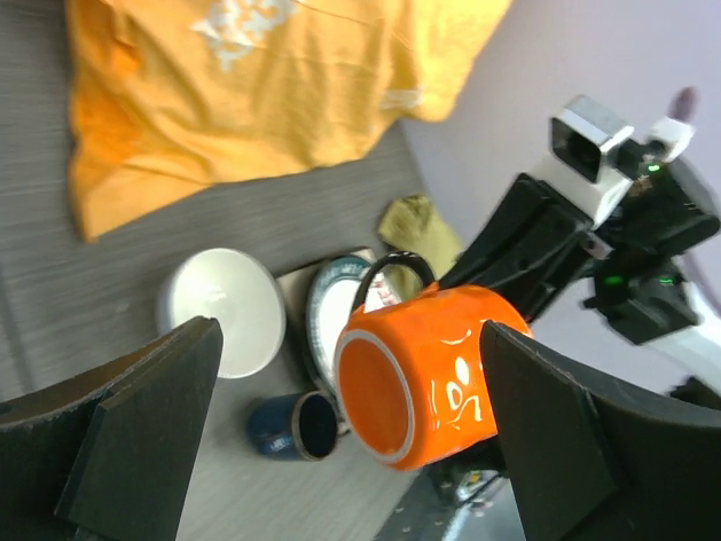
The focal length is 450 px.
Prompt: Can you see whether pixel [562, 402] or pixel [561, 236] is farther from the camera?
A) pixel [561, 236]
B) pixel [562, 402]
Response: A) pixel [561, 236]

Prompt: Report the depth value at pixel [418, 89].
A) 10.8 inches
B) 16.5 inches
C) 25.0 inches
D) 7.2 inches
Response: C) 25.0 inches

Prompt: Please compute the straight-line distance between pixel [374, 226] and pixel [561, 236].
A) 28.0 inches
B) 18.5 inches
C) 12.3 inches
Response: B) 18.5 inches

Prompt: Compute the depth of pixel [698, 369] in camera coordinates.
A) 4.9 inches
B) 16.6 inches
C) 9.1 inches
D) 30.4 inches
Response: B) 16.6 inches

